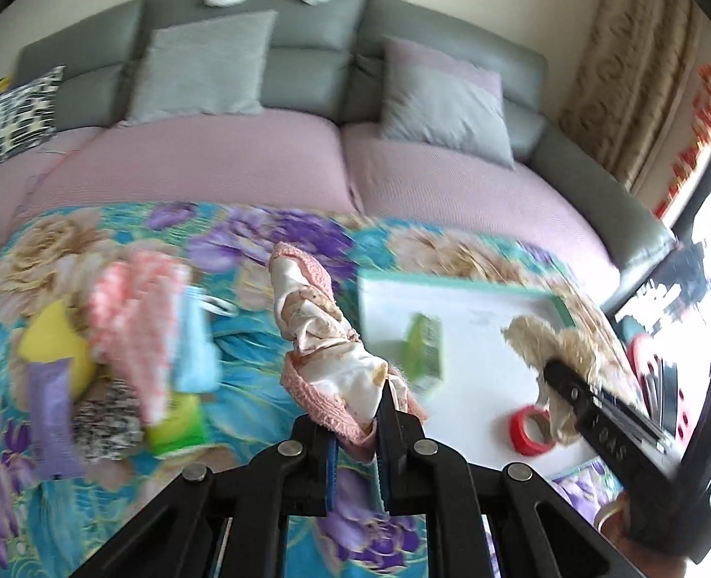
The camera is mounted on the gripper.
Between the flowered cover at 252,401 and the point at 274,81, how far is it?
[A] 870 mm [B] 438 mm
A
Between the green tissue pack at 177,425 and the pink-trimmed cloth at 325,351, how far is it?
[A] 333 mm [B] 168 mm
B
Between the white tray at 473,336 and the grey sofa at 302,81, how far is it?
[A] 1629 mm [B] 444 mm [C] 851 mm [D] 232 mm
C
